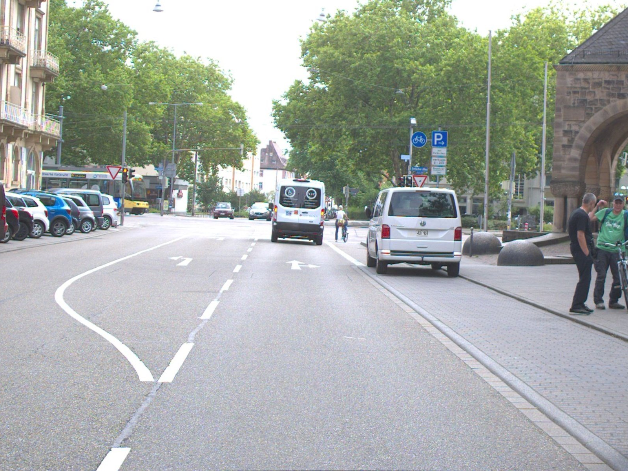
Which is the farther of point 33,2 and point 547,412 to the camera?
point 33,2

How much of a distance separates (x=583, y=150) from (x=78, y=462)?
140 feet

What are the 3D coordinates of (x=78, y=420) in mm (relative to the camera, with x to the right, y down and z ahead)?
(-1581, 1239, 9048)

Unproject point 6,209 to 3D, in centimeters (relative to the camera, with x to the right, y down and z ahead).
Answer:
(-779, -66, 3405)

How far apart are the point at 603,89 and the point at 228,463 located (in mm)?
42490

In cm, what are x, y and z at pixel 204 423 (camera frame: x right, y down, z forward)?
(-74, 125, 904)

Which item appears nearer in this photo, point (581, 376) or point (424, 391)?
point (424, 391)

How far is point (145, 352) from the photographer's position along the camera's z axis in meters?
13.1

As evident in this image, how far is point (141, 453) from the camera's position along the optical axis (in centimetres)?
795

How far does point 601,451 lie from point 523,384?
3.05 meters

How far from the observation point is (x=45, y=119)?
72.6 meters

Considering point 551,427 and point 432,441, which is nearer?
point 432,441

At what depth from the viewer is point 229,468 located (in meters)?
7.58

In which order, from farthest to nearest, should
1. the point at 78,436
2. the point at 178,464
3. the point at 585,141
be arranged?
the point at 585,141 > the point at 78,436 > the point at 178,464

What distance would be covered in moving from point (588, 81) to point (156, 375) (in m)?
39.2

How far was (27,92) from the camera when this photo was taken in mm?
68738

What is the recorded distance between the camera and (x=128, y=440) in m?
8.48

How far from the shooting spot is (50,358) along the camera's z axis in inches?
487

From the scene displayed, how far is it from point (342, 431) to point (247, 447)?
3.13ft

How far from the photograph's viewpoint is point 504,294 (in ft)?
77.9

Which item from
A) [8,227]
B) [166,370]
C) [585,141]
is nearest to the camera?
[166,370]

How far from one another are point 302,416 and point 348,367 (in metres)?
2.97

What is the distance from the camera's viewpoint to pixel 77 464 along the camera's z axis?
24.7ft
